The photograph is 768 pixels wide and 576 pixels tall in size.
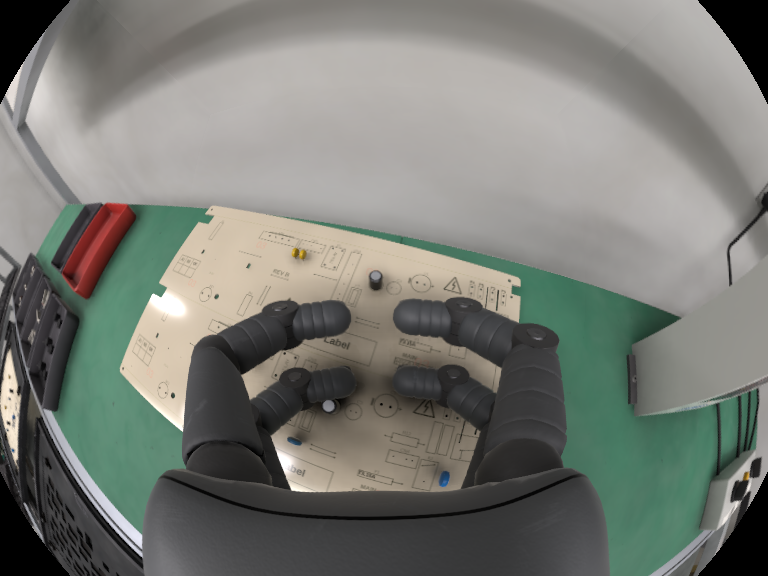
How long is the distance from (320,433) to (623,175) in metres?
0.42

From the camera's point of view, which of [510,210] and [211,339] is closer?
[211,339]

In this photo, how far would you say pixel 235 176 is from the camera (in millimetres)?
385

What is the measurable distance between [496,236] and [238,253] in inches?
14.45

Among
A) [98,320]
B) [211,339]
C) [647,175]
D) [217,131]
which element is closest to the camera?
[211,339]

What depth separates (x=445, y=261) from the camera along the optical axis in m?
0.17

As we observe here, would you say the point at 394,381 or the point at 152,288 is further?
the point at 152,288

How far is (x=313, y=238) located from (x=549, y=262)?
414 millimetres

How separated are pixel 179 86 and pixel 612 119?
580 millimetres

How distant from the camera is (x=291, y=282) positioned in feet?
0.52

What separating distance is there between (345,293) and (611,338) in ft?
0.68

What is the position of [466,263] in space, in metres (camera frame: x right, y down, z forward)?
(0.056, -0.017, 0.169)

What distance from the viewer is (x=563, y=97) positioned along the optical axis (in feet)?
0.55

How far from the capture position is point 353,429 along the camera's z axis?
0.12m

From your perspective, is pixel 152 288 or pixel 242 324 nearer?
pixel 242 324

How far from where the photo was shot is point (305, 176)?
0.36 meters

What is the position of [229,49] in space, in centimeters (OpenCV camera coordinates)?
(-19.1, -29.5, 17.5)

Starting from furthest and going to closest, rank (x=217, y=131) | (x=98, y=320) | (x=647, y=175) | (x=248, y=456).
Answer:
1. (x=217, y=131)
2. (x=647, y=175)
3. (x=98, y=320)
4. (x=248, y=456)

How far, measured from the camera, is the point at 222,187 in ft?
1.36

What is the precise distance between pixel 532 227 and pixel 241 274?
0.39 m

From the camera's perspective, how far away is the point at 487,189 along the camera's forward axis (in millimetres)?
312

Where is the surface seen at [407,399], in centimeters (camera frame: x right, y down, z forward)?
(1.2, 5.9, 12.7)

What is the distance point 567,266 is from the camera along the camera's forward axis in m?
0.39
